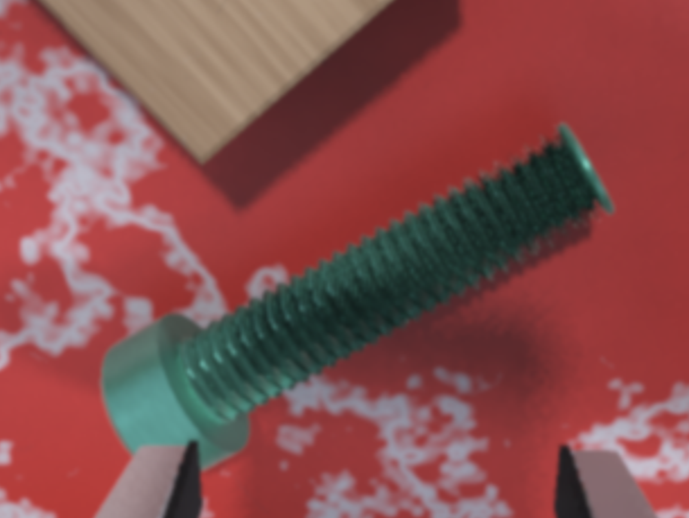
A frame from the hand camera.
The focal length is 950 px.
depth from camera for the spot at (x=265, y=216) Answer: The spot at (x=265, y=216) sits about 155 millimetres away.
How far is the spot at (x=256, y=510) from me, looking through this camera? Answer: 181 millimetres or so.
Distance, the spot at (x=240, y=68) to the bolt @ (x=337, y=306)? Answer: approx 40 millimetres
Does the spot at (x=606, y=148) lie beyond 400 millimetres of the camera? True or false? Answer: False.
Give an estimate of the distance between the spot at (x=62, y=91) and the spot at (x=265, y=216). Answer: Best guess: 37 millimetres.
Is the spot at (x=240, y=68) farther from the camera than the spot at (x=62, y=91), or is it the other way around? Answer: The spot at (x=62, y=91) is the farther one.
